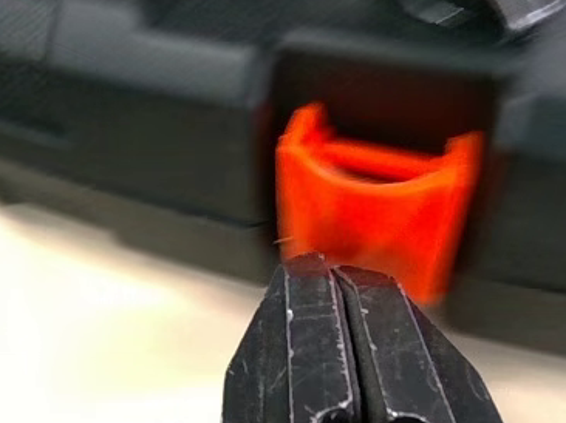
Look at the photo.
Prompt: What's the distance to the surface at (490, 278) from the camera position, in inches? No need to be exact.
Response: 4 in.

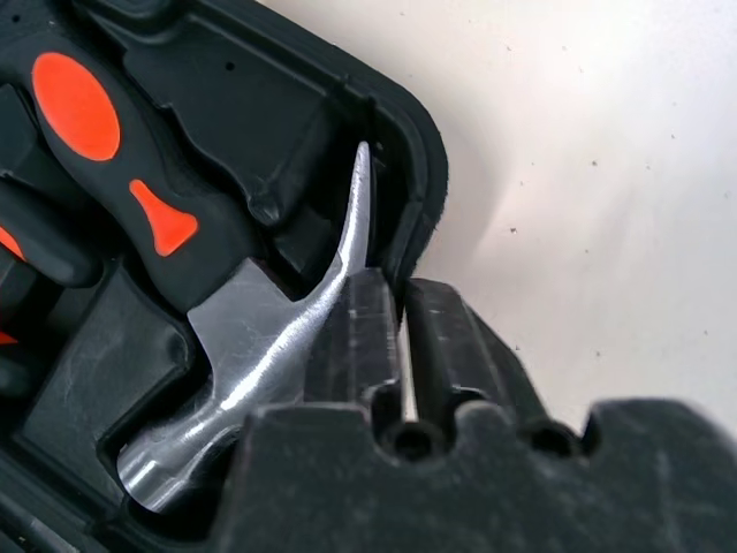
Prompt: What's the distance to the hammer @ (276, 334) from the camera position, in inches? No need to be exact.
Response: 4 in.

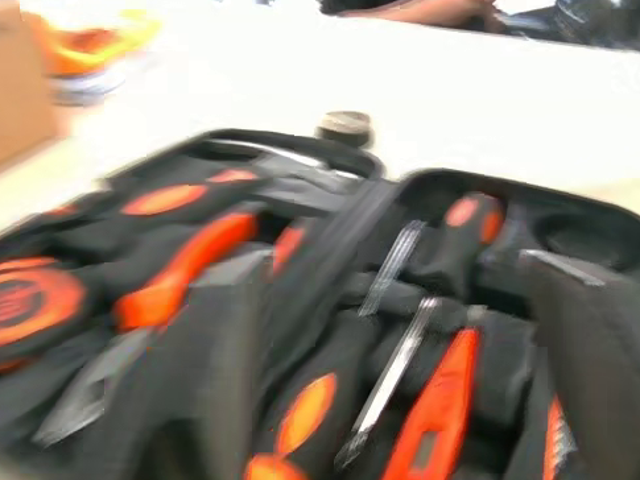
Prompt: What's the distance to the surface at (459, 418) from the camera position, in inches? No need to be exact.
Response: 7 in.

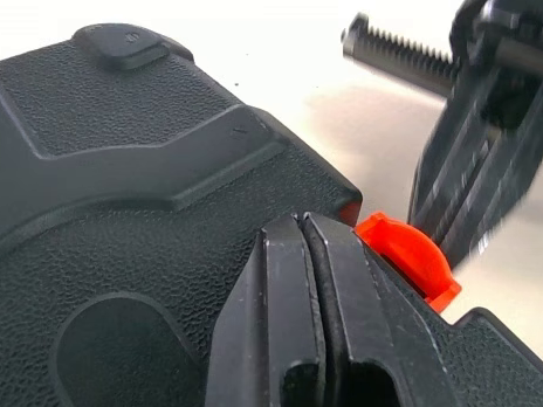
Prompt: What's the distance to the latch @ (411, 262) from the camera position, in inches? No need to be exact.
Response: 4 in.

